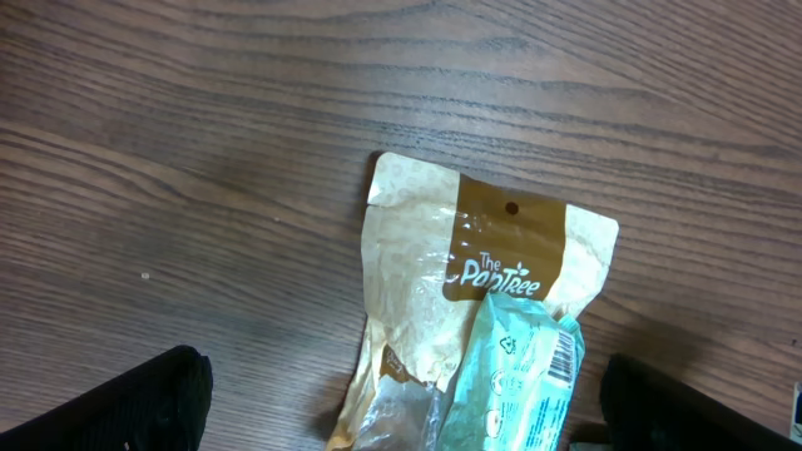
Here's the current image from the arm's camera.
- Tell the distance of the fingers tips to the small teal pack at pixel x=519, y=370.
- 0.125 m
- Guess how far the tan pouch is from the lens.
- 0.201 m
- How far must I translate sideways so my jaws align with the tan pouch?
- right 0.031 m
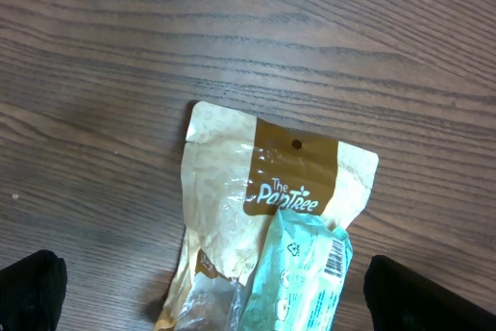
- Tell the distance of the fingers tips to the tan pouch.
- 0.114 m
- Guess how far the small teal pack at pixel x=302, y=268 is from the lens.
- 0.200 m
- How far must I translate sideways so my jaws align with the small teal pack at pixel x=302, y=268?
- right 0.058 m
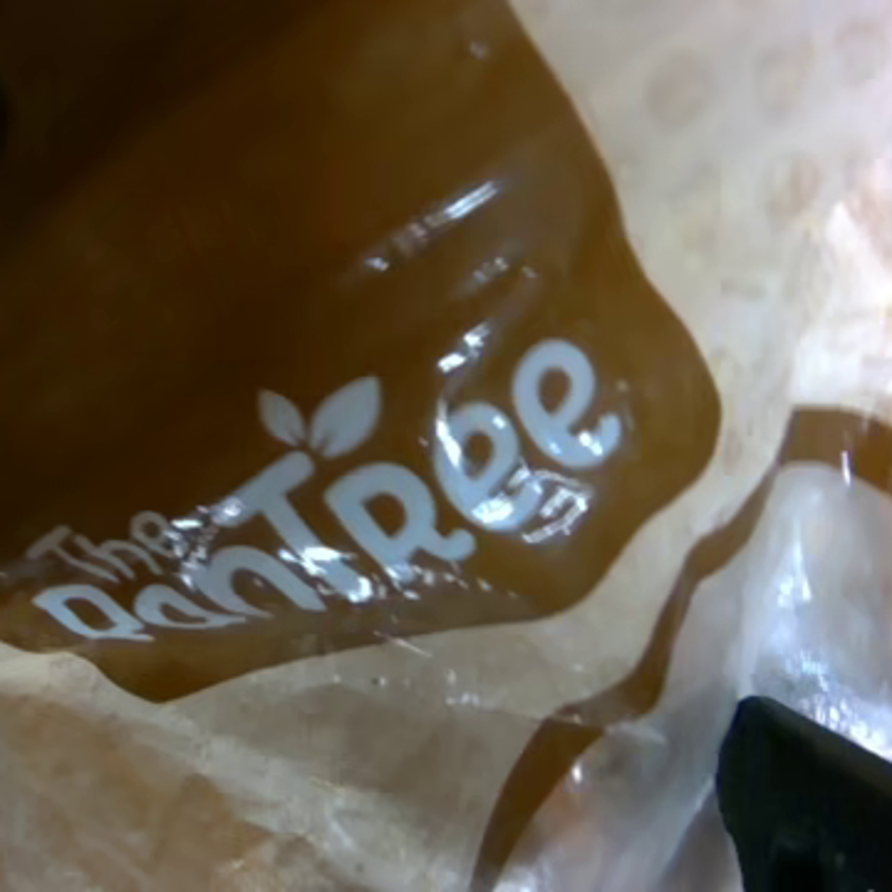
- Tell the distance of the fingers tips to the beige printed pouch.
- 0.043 m
